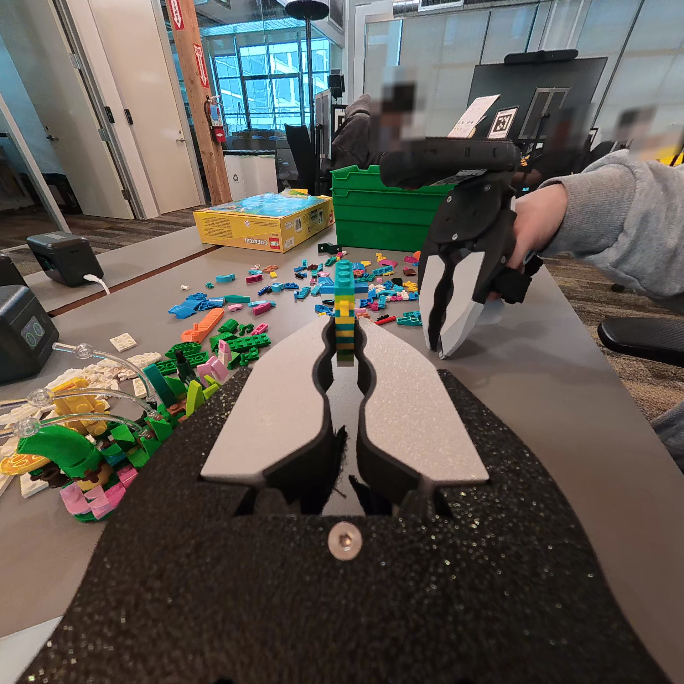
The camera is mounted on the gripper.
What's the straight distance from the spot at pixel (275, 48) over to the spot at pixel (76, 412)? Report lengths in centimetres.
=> 695.1 centimetres
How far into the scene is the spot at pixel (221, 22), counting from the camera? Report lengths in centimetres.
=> 432.1 centimetres
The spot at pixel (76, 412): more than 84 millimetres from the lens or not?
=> yes
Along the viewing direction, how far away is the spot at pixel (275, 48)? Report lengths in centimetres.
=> 487.0 centimetres
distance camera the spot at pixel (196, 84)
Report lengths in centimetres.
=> 280.9 centimetres
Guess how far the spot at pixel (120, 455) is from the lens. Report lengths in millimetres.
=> 161 millimetres
